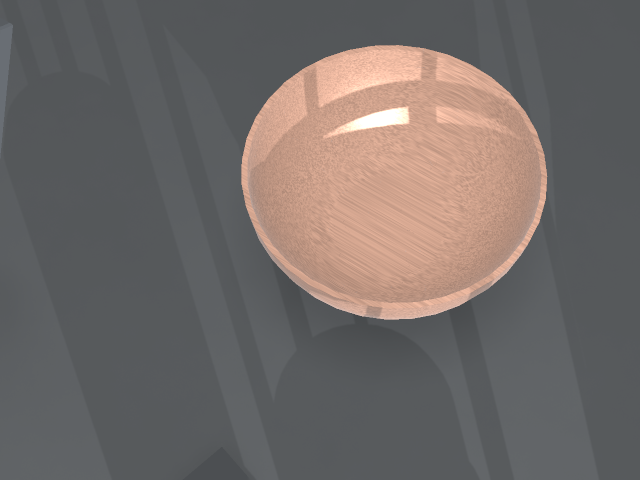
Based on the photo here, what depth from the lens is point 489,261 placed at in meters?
0.59

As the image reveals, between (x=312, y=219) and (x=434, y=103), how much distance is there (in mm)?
97

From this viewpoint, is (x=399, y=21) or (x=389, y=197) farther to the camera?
(x=399, y=21)

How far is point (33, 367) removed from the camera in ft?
1.94

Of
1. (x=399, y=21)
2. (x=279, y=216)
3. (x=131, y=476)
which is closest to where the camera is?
(x=131, y=476)

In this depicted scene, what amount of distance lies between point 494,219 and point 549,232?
4.0cm

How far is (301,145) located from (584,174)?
0.552 feet

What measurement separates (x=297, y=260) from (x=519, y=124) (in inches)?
5.53

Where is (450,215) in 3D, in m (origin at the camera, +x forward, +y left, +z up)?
(0.625, -0.075, 0.014)

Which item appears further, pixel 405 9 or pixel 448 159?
pixel 405 9

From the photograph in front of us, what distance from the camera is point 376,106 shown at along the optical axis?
632 millimetres

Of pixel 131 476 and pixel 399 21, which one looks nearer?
pixel 131 476

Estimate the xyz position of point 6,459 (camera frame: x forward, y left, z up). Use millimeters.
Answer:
(567, 163, -114)

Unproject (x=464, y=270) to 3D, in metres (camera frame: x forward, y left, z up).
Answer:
(0.599, -0.079, -0.017)

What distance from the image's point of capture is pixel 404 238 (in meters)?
0.62

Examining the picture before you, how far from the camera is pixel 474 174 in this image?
0.62 metres

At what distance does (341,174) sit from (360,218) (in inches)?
1.18

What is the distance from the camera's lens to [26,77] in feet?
2.22

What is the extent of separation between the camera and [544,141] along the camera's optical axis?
0.65m

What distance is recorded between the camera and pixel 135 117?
66.3 centimetres

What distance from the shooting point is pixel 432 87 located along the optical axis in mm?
620

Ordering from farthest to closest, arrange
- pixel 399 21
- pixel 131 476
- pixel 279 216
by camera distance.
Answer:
1. pixel 399 21
2. pixel 279 216
3. pixel 131 476

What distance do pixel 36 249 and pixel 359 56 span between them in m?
0.21
